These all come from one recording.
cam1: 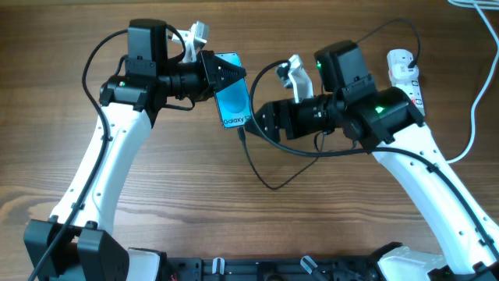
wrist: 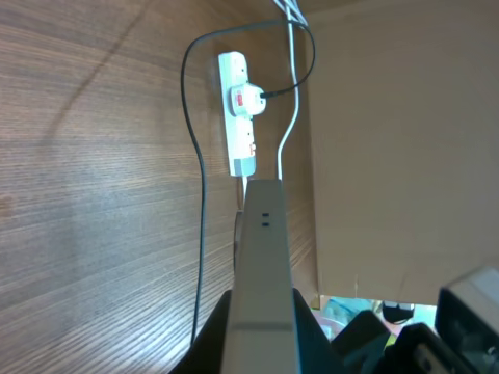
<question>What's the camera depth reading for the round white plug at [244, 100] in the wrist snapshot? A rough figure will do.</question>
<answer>roughly 52 cm</answer>
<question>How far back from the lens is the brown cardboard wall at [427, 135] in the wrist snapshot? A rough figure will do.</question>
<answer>roughly 78 cm</answer>
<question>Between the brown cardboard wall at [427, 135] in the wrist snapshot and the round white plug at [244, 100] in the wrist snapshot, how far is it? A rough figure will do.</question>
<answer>roughly 50 cm</answer>
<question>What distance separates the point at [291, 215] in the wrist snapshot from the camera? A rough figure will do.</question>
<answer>roughly 80 cm</answer>
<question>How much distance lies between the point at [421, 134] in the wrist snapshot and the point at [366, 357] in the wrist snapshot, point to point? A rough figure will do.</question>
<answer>roughly 73 cm</answer>
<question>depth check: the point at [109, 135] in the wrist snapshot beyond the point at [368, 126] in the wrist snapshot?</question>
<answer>nope</answer>
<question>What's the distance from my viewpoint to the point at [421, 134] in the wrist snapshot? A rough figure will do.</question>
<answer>roughly 79 cm</answer>
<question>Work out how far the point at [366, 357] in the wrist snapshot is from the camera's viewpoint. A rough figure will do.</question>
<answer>roughly 19 cm</answer>
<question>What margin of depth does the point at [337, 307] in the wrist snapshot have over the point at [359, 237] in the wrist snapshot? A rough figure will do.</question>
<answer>roughly 14 cm</answer>
